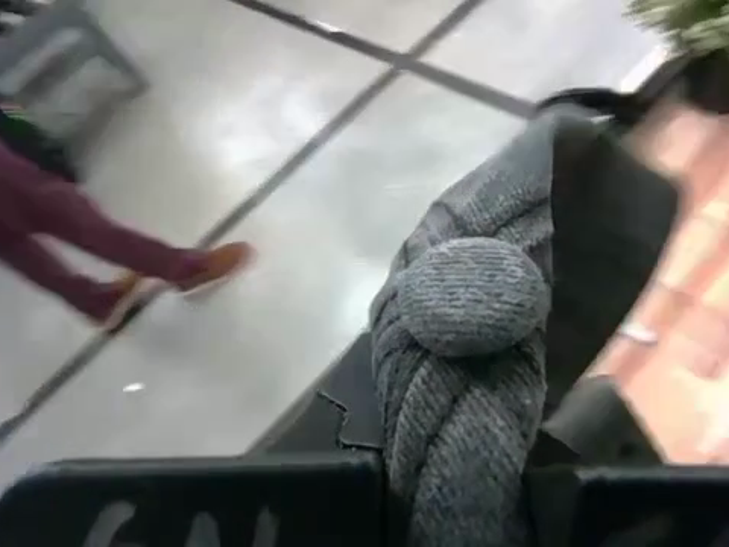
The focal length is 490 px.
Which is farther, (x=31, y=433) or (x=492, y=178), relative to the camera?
(x=31, y=433)

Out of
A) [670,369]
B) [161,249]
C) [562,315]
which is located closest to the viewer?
[562,315]

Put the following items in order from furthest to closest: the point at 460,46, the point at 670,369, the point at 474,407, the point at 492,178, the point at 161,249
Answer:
the point at 460,46 → the point at 161,249 → the point at 670,369 → the point at 492,178 → the point at 474,407

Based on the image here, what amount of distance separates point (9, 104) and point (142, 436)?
5.342ft

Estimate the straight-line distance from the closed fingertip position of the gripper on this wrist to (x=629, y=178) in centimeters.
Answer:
7.5

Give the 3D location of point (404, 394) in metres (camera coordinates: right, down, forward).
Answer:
(0.006, 0.017, 0.069)

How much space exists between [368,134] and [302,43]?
808mm

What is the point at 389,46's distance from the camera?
2142 mm

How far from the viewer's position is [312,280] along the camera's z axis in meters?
1.625

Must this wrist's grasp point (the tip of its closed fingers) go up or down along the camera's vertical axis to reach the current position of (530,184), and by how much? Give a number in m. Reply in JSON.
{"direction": "up", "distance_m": 0.035}

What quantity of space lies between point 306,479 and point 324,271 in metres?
1.598

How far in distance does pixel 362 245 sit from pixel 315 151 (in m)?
0.538

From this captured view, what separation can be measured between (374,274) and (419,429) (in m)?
1.490

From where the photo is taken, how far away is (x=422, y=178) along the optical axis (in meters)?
1.694

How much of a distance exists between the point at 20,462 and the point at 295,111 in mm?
1665

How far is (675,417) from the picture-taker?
0.355 meters

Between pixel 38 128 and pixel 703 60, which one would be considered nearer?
pixel 703 60

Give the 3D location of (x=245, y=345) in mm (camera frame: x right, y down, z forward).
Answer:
(-384, 233, 1578)

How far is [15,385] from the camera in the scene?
1817 millimetres

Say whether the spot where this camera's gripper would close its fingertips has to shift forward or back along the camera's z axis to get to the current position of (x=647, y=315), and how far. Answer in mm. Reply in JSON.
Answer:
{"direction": "forward", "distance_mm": 289}

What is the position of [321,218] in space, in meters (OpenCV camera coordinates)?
(-0.155, -0.197, 1.756)

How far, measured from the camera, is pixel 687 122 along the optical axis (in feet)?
1.578

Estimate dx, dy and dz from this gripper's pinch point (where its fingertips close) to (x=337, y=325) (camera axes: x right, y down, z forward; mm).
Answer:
(-90, 140, 1391)

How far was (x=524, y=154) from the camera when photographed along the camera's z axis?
8.9 cm

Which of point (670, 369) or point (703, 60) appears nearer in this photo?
point (670, 369)

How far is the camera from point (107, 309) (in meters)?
1.742

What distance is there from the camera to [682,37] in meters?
0.405
